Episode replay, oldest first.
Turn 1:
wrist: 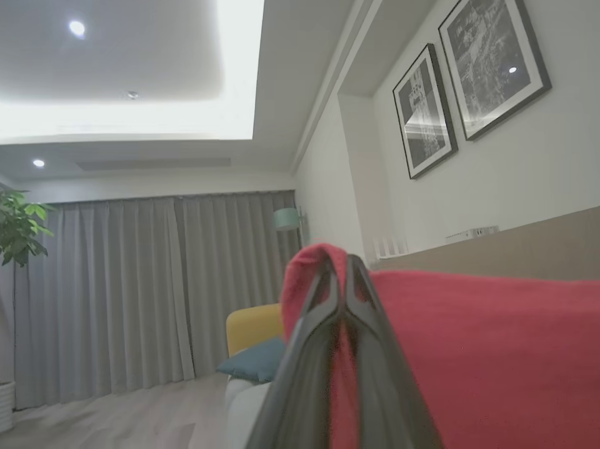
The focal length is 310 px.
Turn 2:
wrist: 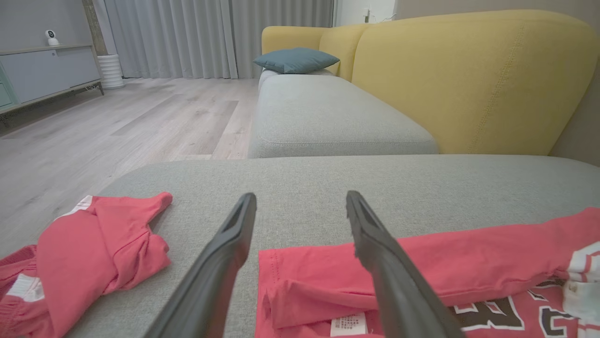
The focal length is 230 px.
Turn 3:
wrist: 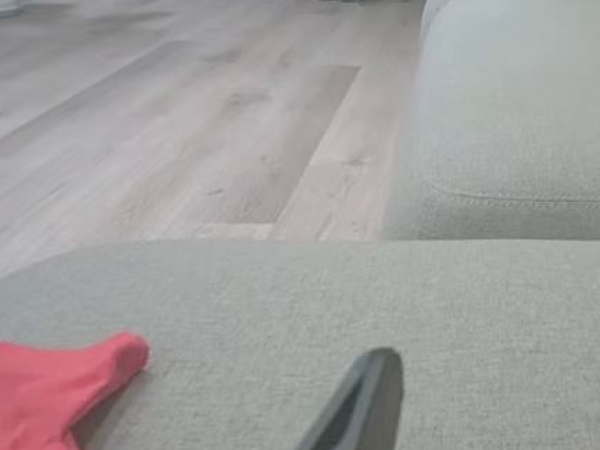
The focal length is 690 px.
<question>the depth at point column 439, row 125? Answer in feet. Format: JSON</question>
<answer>{"estimate_ft": 2.4}</answer>
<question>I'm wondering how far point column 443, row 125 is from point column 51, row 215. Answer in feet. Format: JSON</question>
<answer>{"estimate_ft": 3.1}</answer>
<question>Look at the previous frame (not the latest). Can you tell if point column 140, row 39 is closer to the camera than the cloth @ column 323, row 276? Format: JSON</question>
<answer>{"estimate": false}</answer>
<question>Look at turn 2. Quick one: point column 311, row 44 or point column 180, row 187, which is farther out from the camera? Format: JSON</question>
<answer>{"estimate": "point column 311, row 44"}</answer>
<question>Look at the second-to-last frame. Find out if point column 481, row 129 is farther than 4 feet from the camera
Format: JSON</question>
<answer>{"estimate": false}</answer>
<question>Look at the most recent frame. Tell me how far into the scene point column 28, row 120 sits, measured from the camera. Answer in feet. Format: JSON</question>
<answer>{"estimate_ft": 6.7}</answer>
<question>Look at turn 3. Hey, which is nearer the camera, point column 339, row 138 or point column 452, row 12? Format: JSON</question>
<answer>{"estimate": "point column 452, row 12"}</answer>
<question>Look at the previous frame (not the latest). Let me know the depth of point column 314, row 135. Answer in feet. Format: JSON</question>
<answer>{"estimate_ft": 2.1}</answer>
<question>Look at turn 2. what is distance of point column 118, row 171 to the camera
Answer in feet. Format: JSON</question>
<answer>{"estimate_ft": 3.5}</answer>
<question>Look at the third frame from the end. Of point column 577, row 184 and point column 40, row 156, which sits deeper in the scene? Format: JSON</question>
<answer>{"estimate": "point column 40, row 156"}</answer>
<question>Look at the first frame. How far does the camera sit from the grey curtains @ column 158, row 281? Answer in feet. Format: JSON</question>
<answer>{"estimate_ft": 11.8}</answer>
